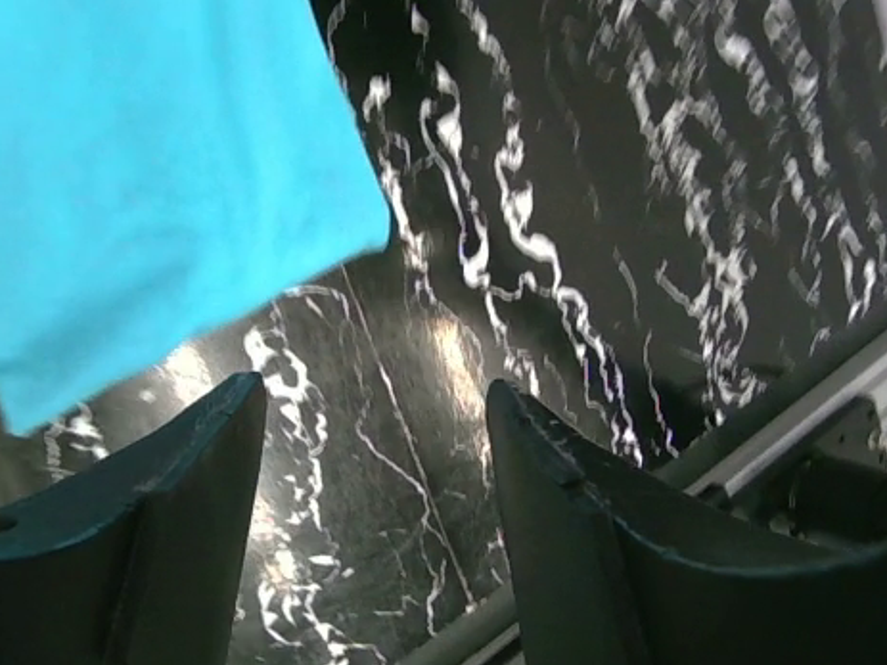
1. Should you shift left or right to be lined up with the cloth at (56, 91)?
left
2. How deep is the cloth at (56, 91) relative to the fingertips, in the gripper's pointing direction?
18.3cm
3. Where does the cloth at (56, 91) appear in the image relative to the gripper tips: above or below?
above
